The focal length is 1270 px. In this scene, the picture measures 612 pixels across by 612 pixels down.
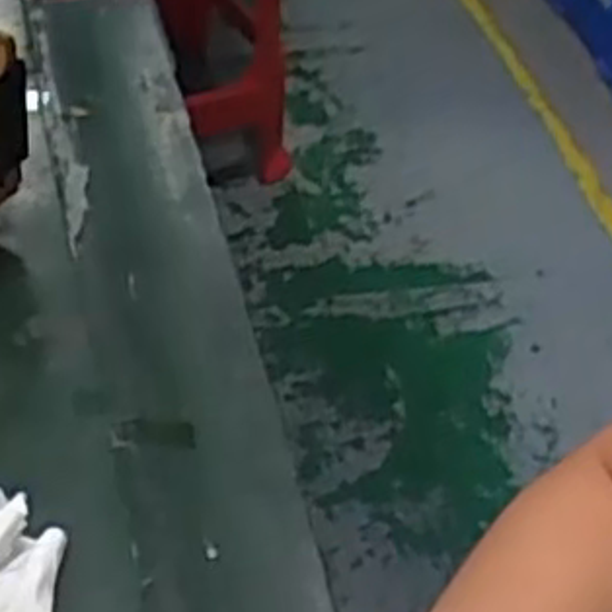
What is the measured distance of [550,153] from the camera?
187.6 cm

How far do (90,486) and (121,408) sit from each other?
0.038m

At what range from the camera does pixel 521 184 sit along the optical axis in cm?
182.2

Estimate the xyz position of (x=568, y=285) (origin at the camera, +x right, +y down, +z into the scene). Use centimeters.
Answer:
(33.8, -2.5, 169.3)

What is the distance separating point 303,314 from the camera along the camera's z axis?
1.566 meters

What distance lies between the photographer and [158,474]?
0.418 metres

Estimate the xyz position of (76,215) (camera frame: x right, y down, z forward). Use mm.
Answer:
(-91, -36, 504)

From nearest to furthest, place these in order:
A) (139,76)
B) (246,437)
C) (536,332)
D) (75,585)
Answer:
(75,585)
(246,437)
(139,76)
(536,332)

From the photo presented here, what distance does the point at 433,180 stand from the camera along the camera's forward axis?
181.6cm

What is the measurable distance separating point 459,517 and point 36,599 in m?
1.052

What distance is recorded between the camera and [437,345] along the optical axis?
156.9 cm

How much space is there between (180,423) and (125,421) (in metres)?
0.020

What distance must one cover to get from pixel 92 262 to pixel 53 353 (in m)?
0.059

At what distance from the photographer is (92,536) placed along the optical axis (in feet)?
1.262

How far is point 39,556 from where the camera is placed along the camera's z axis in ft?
1.186

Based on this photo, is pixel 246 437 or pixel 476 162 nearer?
pixel 246 437

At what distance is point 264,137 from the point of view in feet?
5.801

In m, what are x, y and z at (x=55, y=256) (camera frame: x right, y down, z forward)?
(-0.096, -0.019, 0.481)

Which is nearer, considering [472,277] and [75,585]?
[75,585]

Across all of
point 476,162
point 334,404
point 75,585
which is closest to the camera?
point 75,585

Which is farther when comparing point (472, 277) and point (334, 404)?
point (472, 277)

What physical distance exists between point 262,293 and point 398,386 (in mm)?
215

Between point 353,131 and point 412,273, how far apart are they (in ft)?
0.946
